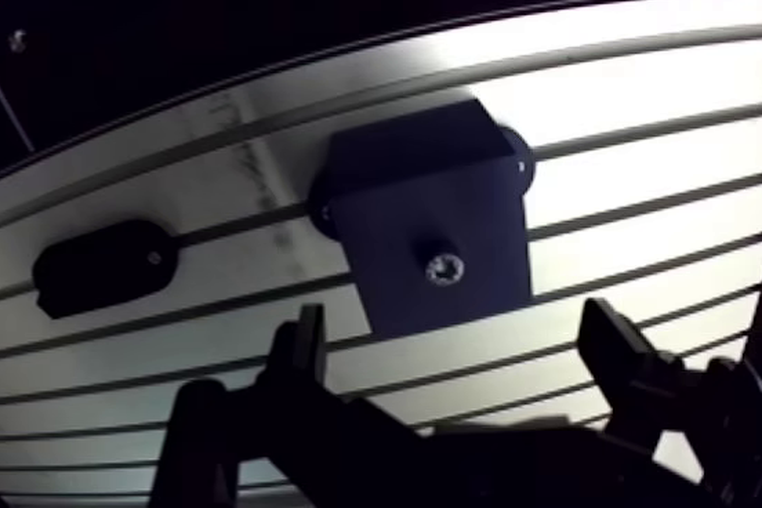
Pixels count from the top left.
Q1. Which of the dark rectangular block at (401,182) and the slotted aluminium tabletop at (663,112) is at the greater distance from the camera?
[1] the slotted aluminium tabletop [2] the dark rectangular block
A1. [1]

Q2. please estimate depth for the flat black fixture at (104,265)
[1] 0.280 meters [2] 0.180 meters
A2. [1]

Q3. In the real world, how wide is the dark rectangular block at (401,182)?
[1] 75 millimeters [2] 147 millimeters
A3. [1]

